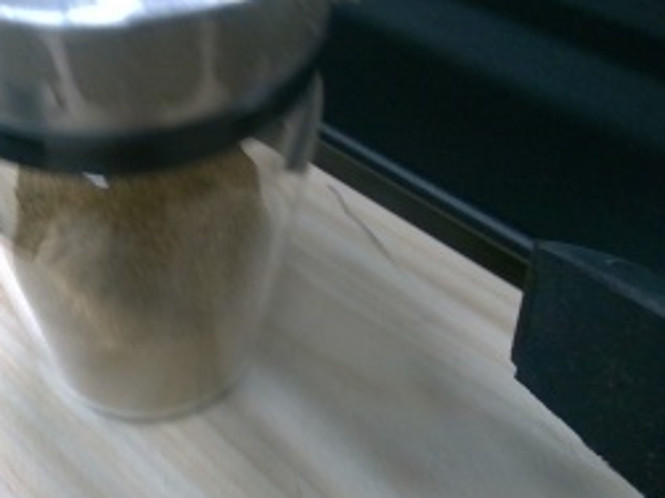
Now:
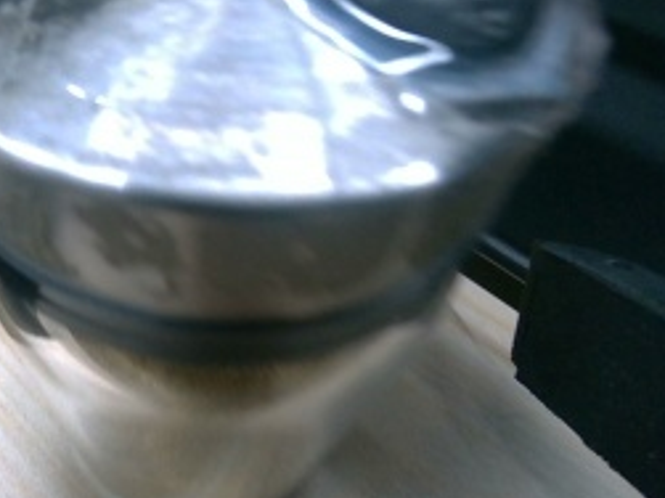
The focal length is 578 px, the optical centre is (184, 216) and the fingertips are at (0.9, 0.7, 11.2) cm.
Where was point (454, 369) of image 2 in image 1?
[374, 287]
